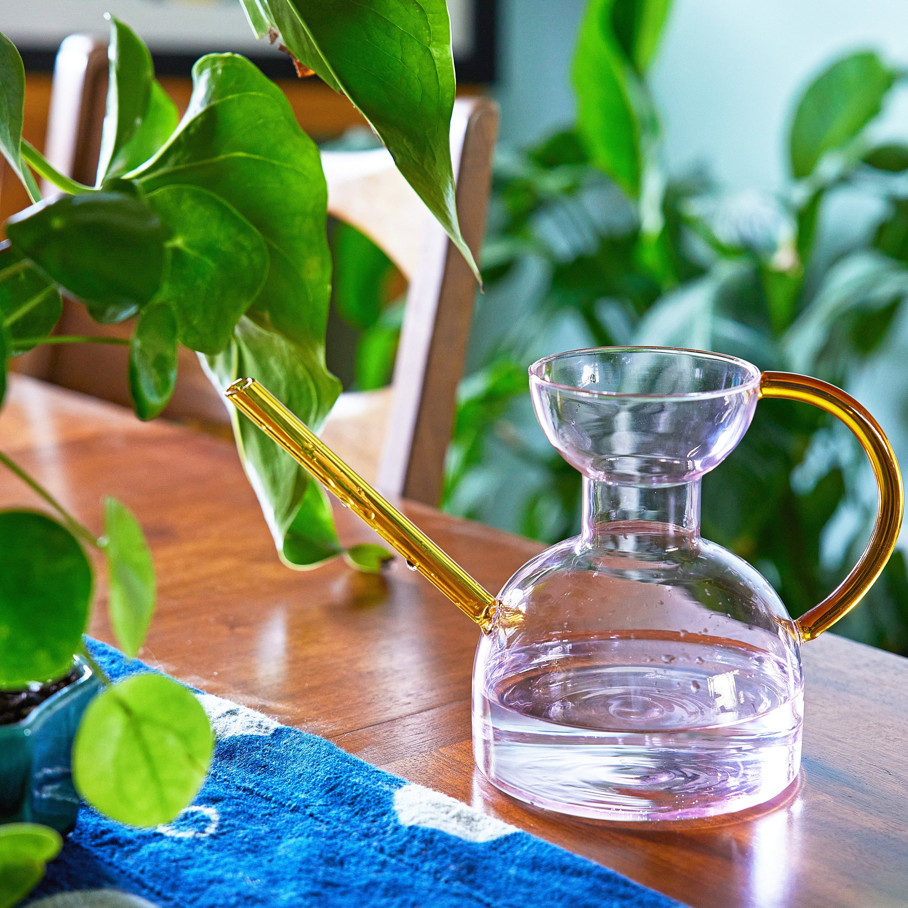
Jaw opening for the amber glass spout?
0.010 metres
Tell me the width of the amber glass handle in the real world.
0.059 metres
How much length does the amber glass spout have?
0.124 metres
Whats the length of the water inside glass vessel
0.112 metres
